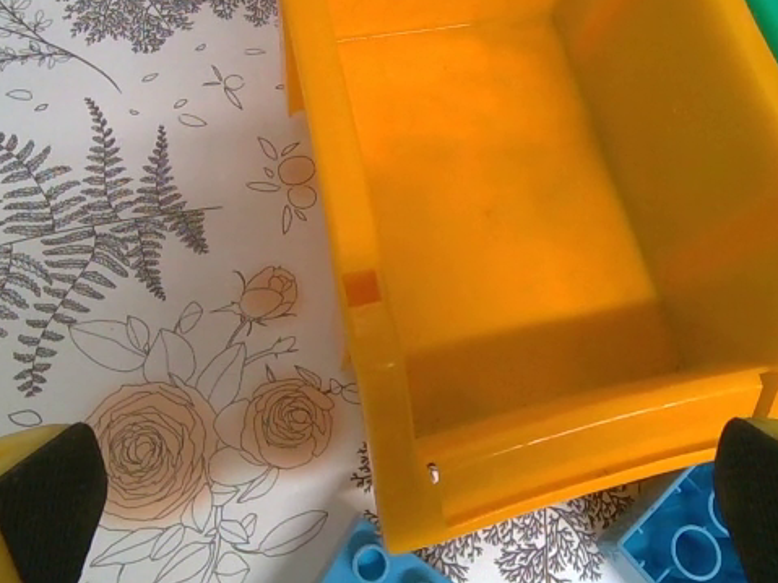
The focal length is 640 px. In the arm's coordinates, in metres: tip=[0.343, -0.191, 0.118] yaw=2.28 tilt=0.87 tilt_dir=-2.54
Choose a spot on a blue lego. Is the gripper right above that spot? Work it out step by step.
Blue lego: pixel (366, 577)
Where the gripper would land: (380, 465)
Offset right in the picture ≈ 0.001 m
Offset up in the picture ≈ -0.025 m
Picture right, in the arm's axes = (cos(yaw), sin(yaw)) = (cos(2.28), sin(2.28)) = (-0.651, 0.759)
Picture up, in the arm's axes = (-sin(yaw), cos(yaw)) = (-0.759, -0.651)
Move = offset right × picture right + offset up × picture up = 0.001 × (-0.651, 0.759) + (-0.025) × (-0.759, -0.651) = (0.018, 0.017) m
Goal = tip + move = (0.343, -0.191) + (0.018, 0.017) = (0.361, -0.174) m
Length of the move = √(0.018² + 0.017²) = 0.025 m
Lined up (within 0.02 m)? 0.025 ≥ 0.02, so no
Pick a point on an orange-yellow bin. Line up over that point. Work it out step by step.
Orange-yellow bin: pixel (605, 244)
Where the gripper would land: (380, 465)
Offset right in the picture ≈ 0.083 m
Offset up in the picture ≈ 0.074 m
Picture right, in the arm's axes = (cos(yaw), sin(yaw)) = (cos(2.28), sin(2.28)) = (-0.651, 0.759)
Picture up, in the arm's axes = (-sin(yaw), cos(yaw)) = (-0.759, -0.651)
Move = offset right × picture right + offset up × picture up = 0.083 × (-0.651, 0.759) + 0.074 × (-0.759, -0.651) = (-0.110, 0.015) m
Goal = tip + move = (0.343, -0.191) + (-0.110, 0.015) = (0.233, -0.176) m
Length of the move = √((-0.110)² + 0.015²) = 0.111 m
Lined up before moving (within 0.02 m)? 0.111 ≥ 0.02, so no
